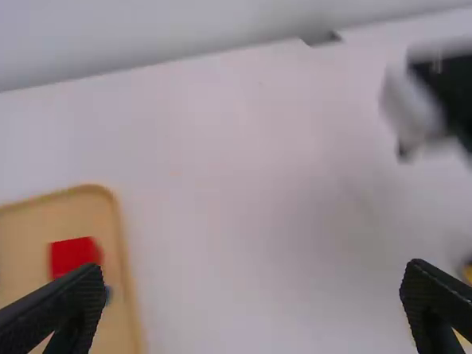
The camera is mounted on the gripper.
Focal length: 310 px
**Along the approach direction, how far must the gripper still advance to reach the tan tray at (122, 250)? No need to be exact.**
In the pointing direction, the distance still to close between the jaws and the tan tray at (122, 250) is 14 centimeters.

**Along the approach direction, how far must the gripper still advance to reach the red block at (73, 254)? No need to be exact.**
In the pointing direction, the distance still to close between the jaws and the red block at (73, 254) is 12 centimeters.

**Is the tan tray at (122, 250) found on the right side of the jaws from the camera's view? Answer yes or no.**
No.

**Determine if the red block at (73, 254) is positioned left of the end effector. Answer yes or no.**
Yes.

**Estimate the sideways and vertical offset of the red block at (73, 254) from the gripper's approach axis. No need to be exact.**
The in-plane displacement from the gripper axis to the red block at (73, 254) amounts to 14 centimeters left and 10 centimeters down.

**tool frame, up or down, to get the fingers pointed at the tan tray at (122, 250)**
In the gripper's own frame, the vertical direction toward the tan tray at (122, 250) is down.

